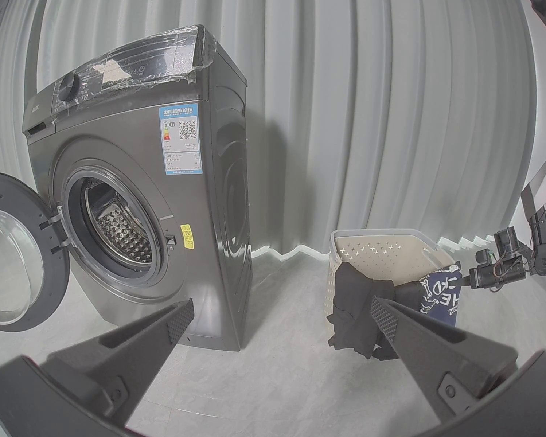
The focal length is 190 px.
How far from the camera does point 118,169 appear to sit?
30.1 cm

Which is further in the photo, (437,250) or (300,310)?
(300,310)

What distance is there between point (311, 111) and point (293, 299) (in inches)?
33.61

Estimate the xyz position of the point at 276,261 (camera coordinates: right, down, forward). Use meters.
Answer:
(0.020, 0.238, 1.026)

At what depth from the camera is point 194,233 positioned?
1.125ft

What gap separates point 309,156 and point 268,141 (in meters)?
0.214

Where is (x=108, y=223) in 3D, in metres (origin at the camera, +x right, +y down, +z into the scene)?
(-0.621, 0.027, 0.583)

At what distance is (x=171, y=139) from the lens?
26.5 cm

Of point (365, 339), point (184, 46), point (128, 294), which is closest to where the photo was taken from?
point (184, 46)

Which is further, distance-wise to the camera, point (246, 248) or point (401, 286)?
point (246, 248)

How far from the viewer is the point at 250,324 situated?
26.78 inches

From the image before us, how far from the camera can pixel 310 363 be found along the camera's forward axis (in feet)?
1.760

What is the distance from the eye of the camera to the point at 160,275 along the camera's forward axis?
410 millimetres

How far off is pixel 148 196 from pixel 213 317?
0.346m

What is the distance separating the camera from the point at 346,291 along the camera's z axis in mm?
420

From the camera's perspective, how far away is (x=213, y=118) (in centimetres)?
29.0

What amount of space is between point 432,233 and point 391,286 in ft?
3.355

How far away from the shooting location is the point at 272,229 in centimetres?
102.0

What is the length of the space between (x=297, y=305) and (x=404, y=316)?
769 mm

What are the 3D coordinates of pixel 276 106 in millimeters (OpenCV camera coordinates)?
(15, -485, 741)

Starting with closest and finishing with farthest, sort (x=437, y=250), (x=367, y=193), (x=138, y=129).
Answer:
(x=138, y=129) → (x=437, y=250) → (x=367, y=193)

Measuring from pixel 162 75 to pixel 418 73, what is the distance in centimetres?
104.1

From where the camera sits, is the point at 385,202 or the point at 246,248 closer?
the point at 246,248
